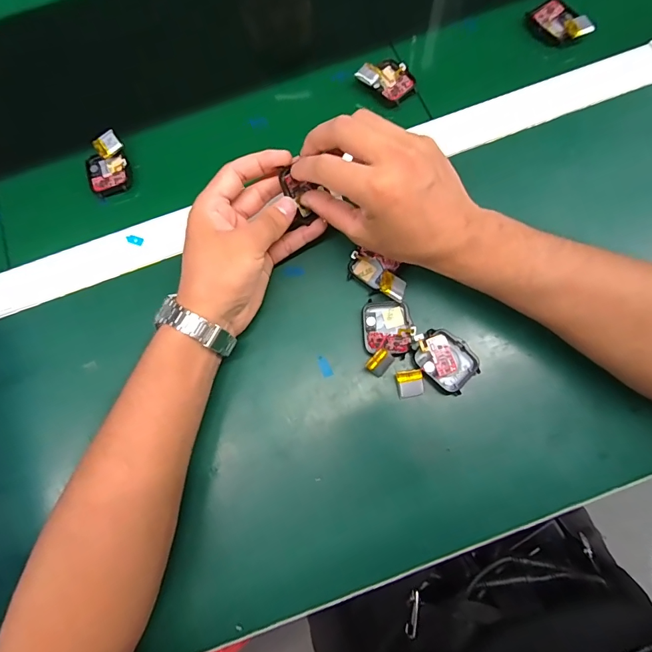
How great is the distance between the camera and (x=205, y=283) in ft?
0.871

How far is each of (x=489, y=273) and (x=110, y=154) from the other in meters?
0.348

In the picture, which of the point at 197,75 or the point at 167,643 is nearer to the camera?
the point at 167,643

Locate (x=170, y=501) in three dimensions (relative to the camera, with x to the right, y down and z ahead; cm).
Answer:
(-10.5, 11.9, 26.7)

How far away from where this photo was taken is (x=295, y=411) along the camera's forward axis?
31.0 cm

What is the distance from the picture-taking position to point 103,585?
0.747 ft

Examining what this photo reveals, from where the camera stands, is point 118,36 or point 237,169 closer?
point 237,169

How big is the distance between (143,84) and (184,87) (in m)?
0.103

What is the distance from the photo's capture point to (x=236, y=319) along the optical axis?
295mm

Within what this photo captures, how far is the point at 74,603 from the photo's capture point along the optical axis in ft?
0.723

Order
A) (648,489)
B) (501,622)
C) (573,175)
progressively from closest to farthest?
(501,622)
(573,175)
(648,489)

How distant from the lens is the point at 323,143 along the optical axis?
272 mm

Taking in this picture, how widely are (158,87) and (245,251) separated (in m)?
1.024

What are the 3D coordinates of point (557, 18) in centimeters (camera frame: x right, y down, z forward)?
(22.2, -29.5, 37.8)

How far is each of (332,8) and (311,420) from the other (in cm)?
265.2

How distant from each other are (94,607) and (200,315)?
0.588 feet

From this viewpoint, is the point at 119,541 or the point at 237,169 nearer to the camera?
the point at 119,541

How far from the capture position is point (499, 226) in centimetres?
27.2

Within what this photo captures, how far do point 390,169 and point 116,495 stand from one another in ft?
0.858

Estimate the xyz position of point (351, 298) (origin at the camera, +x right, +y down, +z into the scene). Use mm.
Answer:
(21, -23, 327)

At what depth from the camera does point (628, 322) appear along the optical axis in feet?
0.833

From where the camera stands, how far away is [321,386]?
0.313m

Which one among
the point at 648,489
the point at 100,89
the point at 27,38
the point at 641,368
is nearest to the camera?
the point at 641,368
